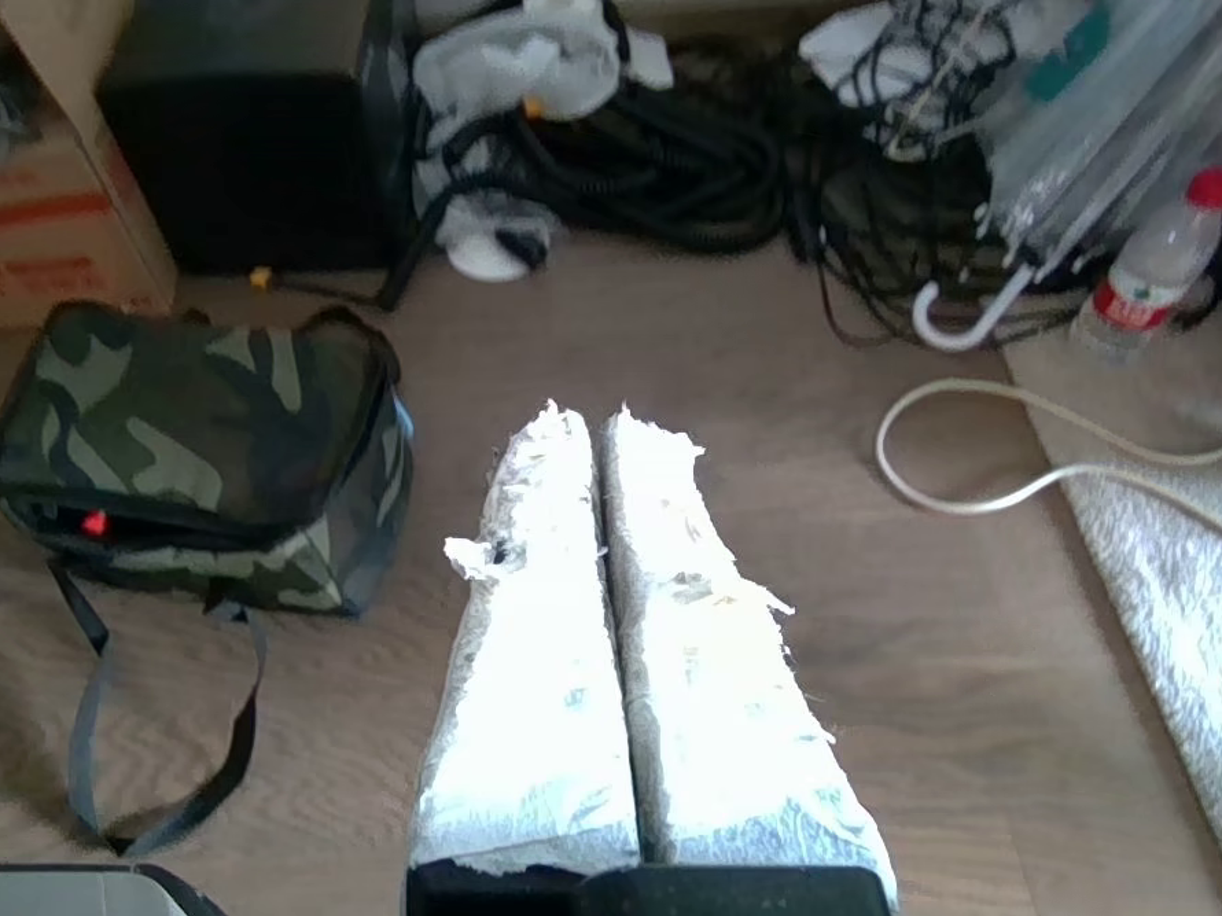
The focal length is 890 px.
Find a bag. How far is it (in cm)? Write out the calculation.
Position in the image: (199, 464)
Edge pixels: (188, 833), (199, 322)
Span in pixels = sqrt((199 - 188)^2 + (833 - 322)^2) = 511 px
Physical span ≈ 41.5 cm
Distance = focal length * physical span / span in pixels = 890 * 41.5 / 511 = 72.3 cm
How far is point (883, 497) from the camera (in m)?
0.824
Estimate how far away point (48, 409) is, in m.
0.725
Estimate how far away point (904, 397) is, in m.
0.876
